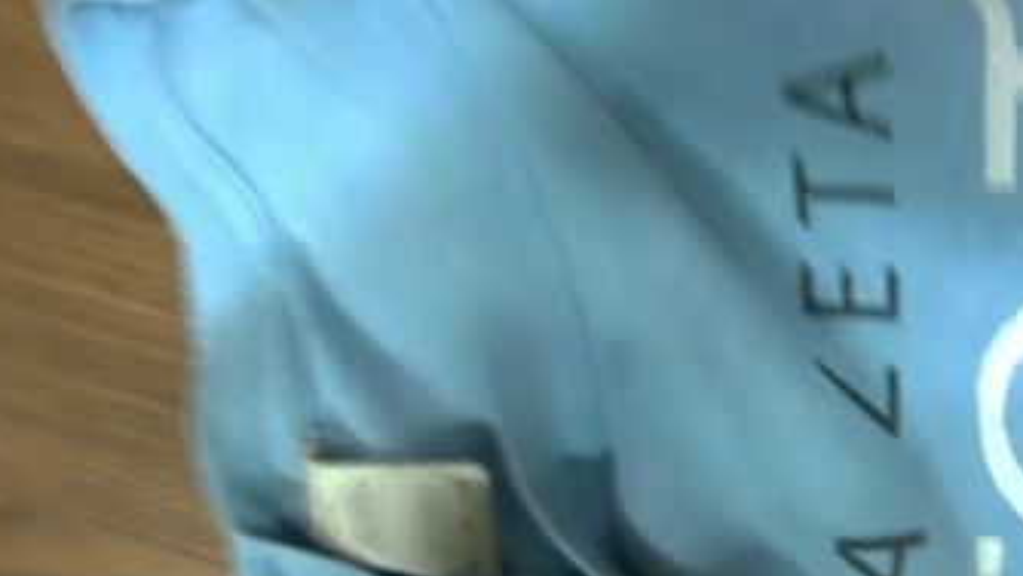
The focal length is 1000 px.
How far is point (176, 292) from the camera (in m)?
0.23
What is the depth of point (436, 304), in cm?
18.7
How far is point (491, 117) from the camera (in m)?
0.18
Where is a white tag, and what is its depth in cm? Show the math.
Pixel: (402, 513)
Opposite edges: (401, 570), (403, 462)
Apparent size = √((403 − 401)² + (570 − 462)²) = 108 px
True size ≈ 2.2 cm
Distance = focal length × true size ÷ apparent size = 1000 × 2.2 ÷ 108 = 20.4 cm
